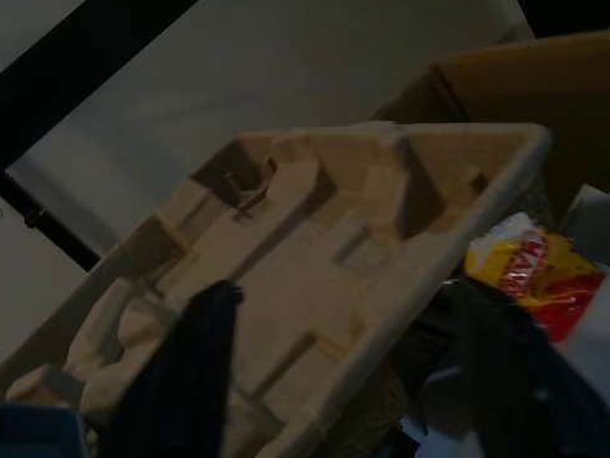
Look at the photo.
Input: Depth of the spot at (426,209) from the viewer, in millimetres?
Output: ~272 mm
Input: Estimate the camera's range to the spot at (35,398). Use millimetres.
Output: ~290 mm
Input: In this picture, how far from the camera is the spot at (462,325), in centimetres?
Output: ~10.7 cm
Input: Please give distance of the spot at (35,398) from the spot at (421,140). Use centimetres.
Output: ~26.3 cm
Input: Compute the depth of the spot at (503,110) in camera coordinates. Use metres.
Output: ~0.381 m
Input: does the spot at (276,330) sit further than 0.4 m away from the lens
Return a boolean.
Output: false
